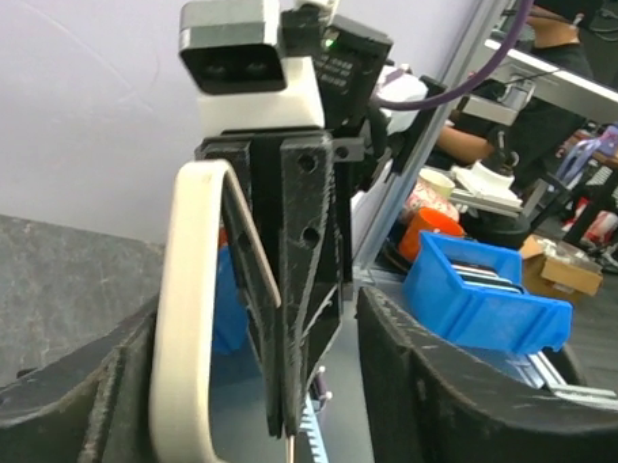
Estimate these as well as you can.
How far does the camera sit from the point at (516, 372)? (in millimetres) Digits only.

832

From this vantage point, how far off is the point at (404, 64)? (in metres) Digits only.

0.759

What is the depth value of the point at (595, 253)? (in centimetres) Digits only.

385.0

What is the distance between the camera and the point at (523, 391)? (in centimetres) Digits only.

8.0

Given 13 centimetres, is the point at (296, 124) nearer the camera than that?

No

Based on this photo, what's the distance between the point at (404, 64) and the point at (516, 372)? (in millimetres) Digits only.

493

